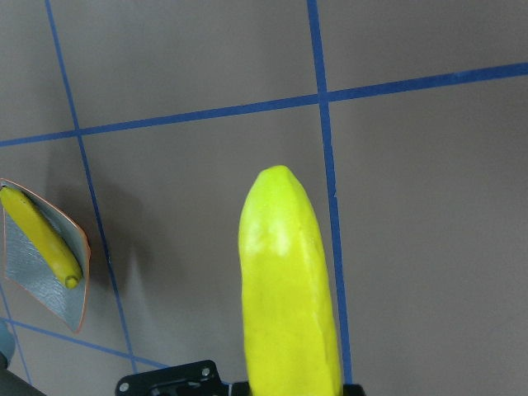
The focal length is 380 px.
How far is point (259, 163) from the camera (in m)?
0.447
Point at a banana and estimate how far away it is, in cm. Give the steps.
Pixel: (290, 337)
Edges: (242, 289), (328, 278)
Size in the image = sqrt((328 - 242)^2 + (289 - 278)^2) = 87 px
Physical size ≈ 3.3 cm
Distance = focal length * physical size / size in the image = 380 * 3.3 / 87 = 14.4 cm
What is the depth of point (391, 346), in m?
0.426
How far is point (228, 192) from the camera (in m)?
0.479
